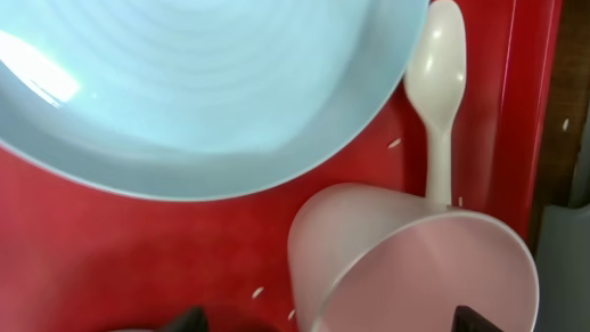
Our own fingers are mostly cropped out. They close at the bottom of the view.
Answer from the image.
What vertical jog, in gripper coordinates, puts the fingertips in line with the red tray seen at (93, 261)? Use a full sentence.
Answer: The up/down move of the end effector in its own frame that lines it up with the red tray seen at (93, 261) is 2.1cm down.
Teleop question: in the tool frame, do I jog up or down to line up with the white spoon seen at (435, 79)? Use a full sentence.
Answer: For pointing at the white spoon seen at (435, 79), the required vertical shift in the end effector's frame is up.
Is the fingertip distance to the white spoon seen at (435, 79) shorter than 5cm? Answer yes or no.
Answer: No.
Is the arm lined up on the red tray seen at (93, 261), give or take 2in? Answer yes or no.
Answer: No.
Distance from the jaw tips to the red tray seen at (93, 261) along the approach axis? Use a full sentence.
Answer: Along the gripper's pointing direction, the red tray seen at (93, 261) lies ahead of the fingertips by 5.5cm.
